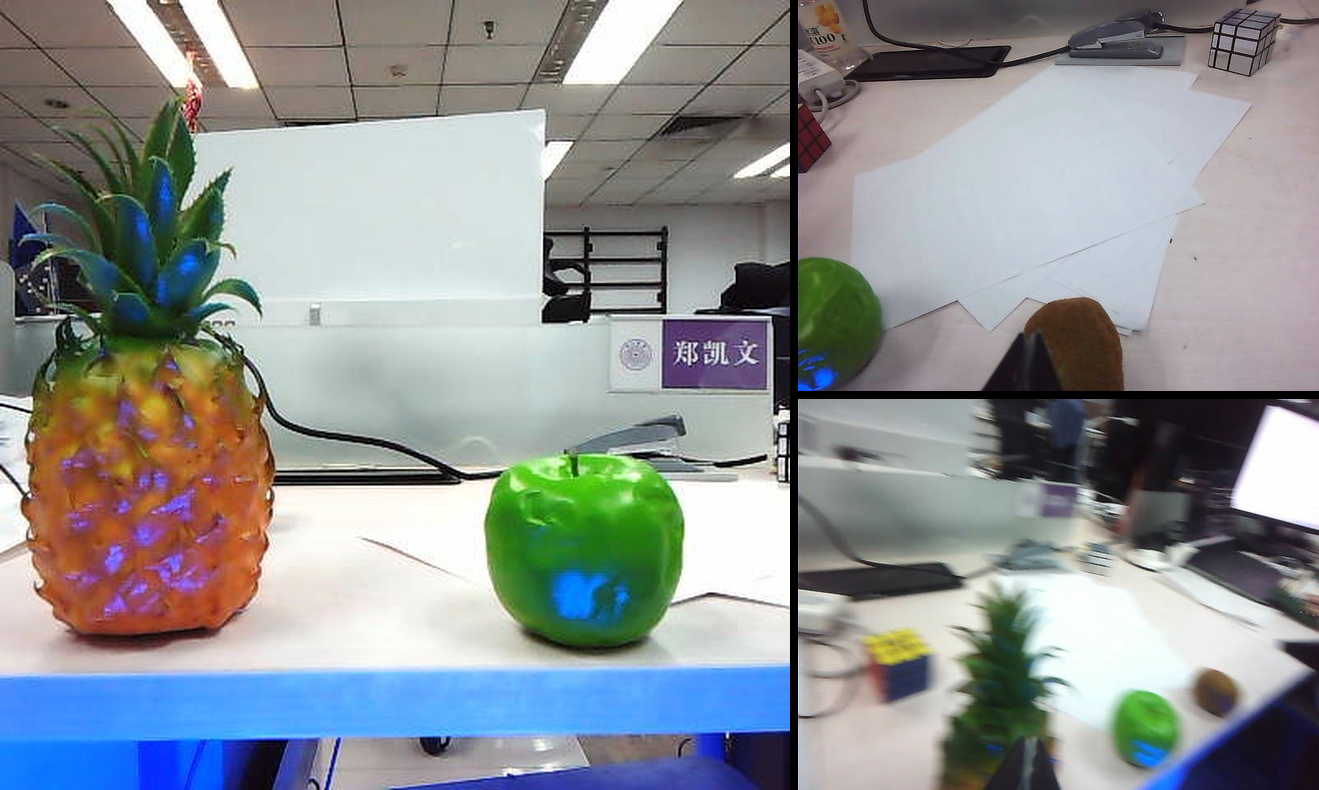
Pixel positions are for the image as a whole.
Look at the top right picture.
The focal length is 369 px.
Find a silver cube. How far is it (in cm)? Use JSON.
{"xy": [1245, 39], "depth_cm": 44.0}
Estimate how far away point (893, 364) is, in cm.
24.8
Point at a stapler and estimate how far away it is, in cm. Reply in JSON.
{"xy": [1120, 39], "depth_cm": 52.3}
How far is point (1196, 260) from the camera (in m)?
0.276
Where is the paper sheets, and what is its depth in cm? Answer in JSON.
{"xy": [1043, 187], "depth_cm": 35.8}
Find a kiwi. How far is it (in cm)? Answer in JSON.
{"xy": [1079, 334], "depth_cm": 19.5}
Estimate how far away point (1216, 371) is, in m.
0.219
